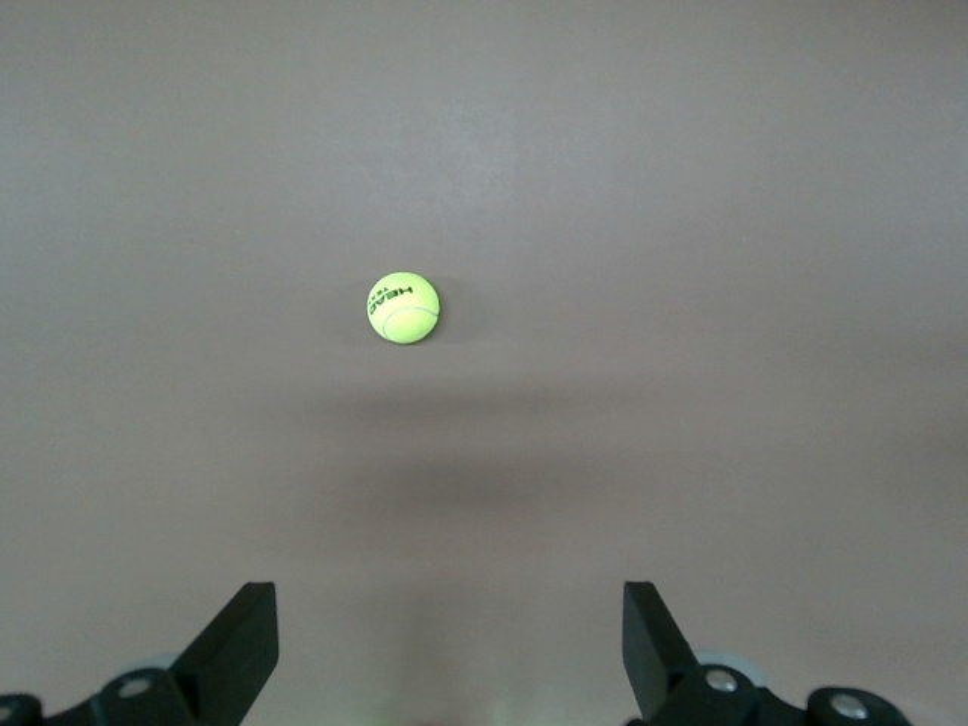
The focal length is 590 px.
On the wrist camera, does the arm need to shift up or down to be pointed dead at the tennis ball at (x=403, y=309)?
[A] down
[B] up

[B]

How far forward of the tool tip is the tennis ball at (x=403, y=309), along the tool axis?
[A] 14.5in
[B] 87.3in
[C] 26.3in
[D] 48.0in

[A]

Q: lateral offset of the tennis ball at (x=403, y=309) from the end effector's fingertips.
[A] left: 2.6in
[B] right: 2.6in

[A]

